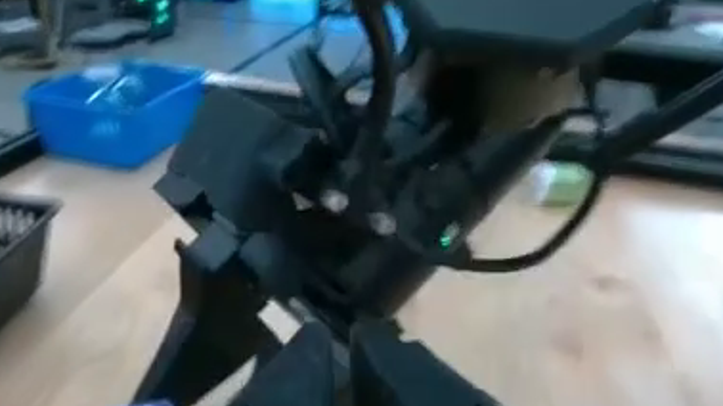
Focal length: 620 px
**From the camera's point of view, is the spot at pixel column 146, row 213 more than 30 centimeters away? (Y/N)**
Y

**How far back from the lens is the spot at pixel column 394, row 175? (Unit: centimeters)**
19.6 centimeters

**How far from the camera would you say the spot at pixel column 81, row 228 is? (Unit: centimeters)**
41.5 centimeters

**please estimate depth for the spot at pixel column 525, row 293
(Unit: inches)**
16.1 inches

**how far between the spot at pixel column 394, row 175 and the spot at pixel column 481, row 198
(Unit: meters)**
0.042 meters

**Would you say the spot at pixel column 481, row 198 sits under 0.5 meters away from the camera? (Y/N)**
Y

